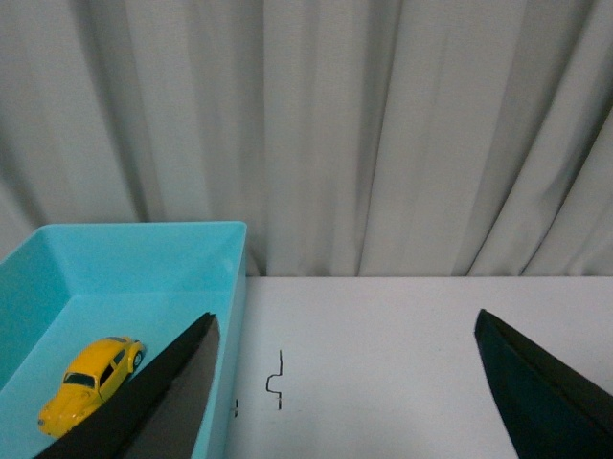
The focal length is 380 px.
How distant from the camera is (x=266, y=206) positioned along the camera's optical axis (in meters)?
0.462

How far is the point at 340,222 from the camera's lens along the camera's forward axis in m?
0.478

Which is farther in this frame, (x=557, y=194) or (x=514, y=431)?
(x=557, y=194)

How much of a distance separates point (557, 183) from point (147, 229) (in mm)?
493

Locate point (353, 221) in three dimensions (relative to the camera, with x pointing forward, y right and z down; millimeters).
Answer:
(479, 60, -17)

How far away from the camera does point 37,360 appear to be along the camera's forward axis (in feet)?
1.316

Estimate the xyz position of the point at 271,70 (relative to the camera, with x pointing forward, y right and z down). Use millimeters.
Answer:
(363, -33, -157)

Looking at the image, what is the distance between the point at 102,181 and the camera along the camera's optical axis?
0.427 m

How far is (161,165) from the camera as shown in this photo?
42.4 cm

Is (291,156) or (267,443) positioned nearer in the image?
(267,443)

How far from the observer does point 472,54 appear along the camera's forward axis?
0.360 metres

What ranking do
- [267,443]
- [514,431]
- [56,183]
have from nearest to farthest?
[514,431] < [267,443] < [56,183]

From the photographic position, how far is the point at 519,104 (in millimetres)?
409

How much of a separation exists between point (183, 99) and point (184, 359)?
35.6cm

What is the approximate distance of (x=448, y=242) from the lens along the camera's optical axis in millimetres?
496

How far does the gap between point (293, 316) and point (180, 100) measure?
10.68 inches

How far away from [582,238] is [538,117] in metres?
0.190
